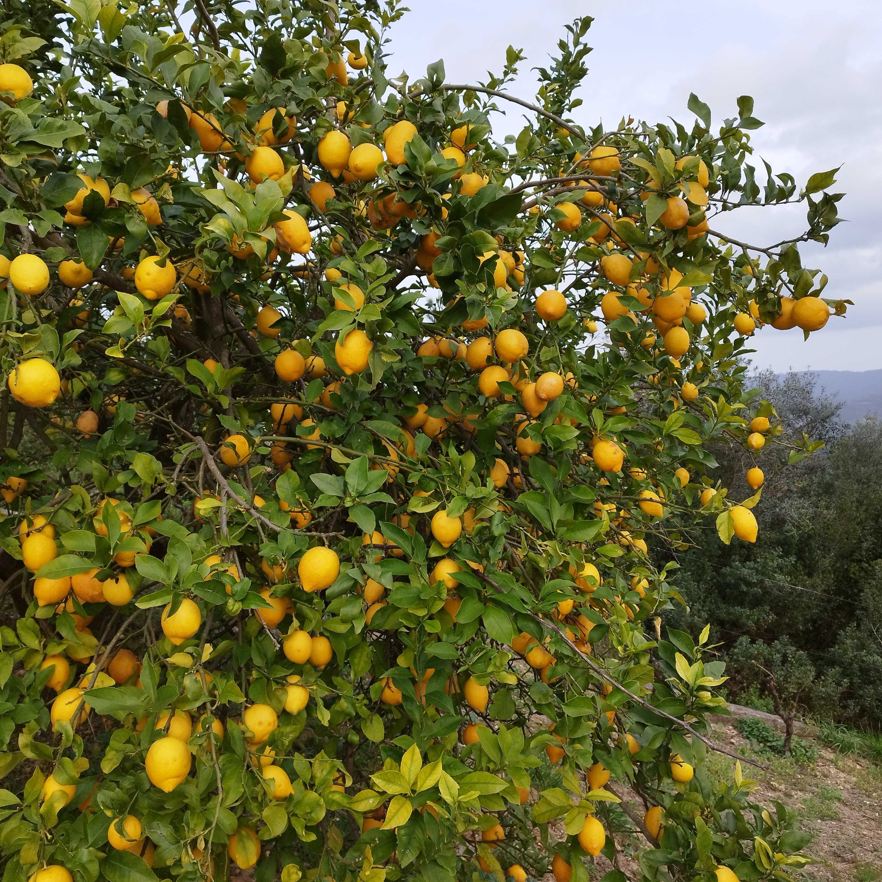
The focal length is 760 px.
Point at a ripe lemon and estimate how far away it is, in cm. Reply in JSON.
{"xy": [168, 763], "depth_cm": 115.6}
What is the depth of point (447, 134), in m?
1.675
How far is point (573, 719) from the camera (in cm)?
140.6
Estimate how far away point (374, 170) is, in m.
1.483
